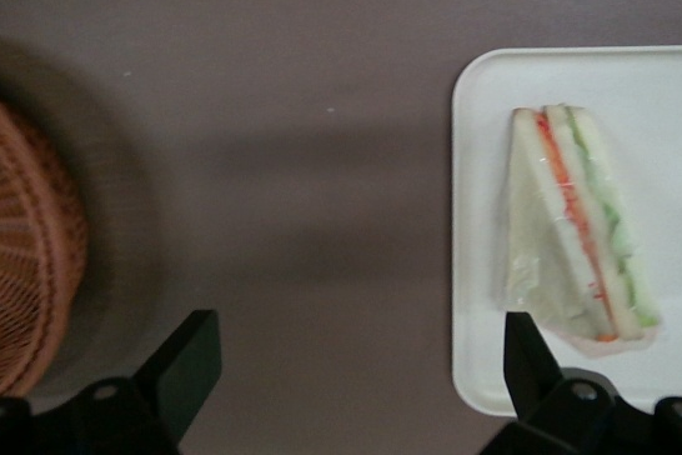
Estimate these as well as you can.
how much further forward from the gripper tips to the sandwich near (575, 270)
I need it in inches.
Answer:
3.8 in
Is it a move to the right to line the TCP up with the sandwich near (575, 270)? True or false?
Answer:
true
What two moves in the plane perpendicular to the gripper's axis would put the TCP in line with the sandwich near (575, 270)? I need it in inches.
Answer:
right 4.2 in, then down 0.9 in
